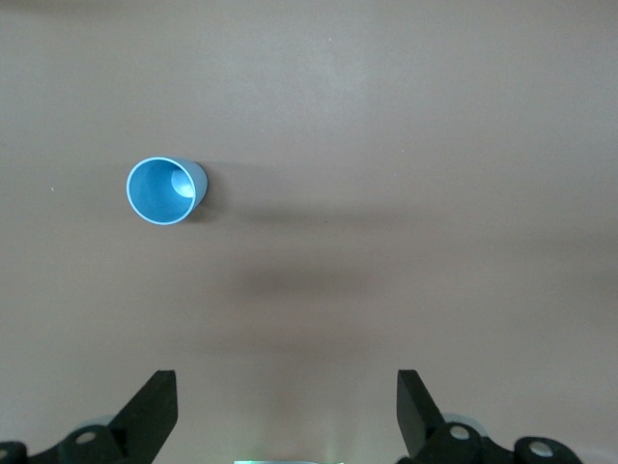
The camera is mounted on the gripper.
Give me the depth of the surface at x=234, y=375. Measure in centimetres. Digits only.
62.5

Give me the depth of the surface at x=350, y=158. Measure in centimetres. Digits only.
52.0

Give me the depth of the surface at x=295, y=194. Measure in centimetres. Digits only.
53.5

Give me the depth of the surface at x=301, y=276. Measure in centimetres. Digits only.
57.3

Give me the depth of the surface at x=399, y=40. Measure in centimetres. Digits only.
47.6

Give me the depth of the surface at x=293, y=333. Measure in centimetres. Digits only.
60.2

